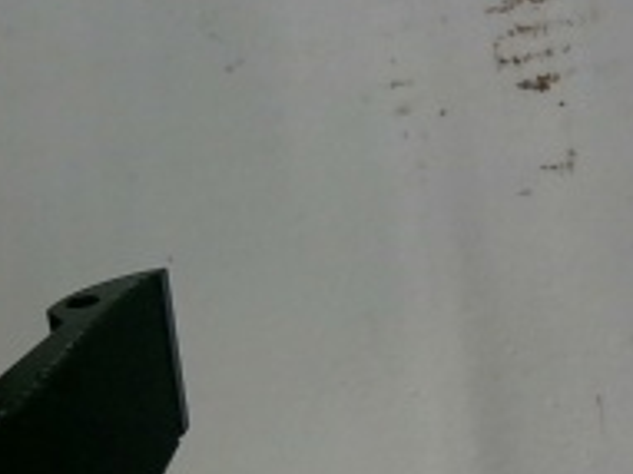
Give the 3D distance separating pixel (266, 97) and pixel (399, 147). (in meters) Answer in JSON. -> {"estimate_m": 0.055}
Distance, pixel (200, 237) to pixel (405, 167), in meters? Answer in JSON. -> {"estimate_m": 0.083}
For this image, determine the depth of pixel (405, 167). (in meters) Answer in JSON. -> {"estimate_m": 0.278}
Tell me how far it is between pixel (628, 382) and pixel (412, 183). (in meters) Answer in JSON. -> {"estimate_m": 0.113}
